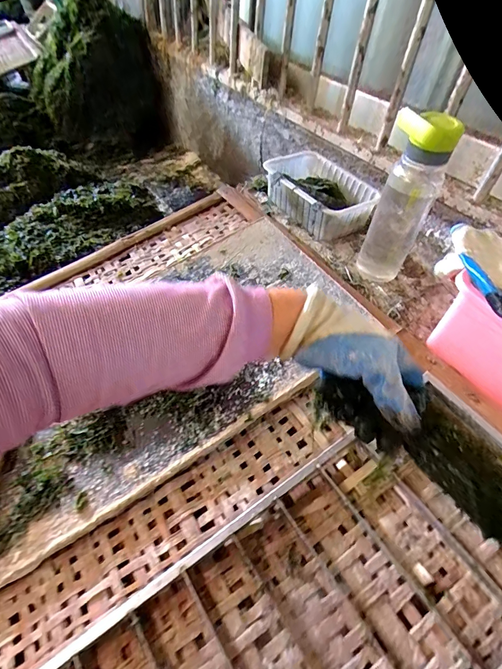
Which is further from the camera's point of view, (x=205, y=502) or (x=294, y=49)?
(x=294, y=49)

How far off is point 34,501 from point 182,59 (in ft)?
4.755

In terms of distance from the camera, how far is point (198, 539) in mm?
417

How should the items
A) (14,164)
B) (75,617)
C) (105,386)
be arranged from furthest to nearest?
1. (14,164)
2. (75,617)
3. (105,386)

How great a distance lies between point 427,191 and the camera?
564mm

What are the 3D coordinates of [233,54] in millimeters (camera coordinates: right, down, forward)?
(-51, -822, 1031)

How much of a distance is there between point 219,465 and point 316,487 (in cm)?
12.8

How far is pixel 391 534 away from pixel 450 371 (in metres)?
0.242

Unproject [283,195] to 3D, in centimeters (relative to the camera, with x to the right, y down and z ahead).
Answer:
(7.6, -31.9, 80.9)

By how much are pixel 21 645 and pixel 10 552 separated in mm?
96

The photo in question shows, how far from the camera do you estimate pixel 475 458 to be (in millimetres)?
280

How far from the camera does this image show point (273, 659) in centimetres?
35.0

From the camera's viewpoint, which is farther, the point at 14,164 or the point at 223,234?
the point at 14,164

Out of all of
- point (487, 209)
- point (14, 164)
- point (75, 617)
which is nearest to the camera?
point (75, 617)

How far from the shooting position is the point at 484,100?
61.4 centimetres

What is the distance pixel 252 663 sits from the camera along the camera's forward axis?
349 mm

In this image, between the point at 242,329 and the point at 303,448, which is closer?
the point at 242,329

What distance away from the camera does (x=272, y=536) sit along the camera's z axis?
0.409 m

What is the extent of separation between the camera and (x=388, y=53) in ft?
2.576

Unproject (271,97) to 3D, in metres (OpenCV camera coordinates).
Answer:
(0.053, -0.625, 0.925)

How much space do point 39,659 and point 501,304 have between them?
0.675 meters

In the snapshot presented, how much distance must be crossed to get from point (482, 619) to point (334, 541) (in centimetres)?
15.3

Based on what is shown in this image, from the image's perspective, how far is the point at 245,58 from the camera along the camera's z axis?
0.965 m
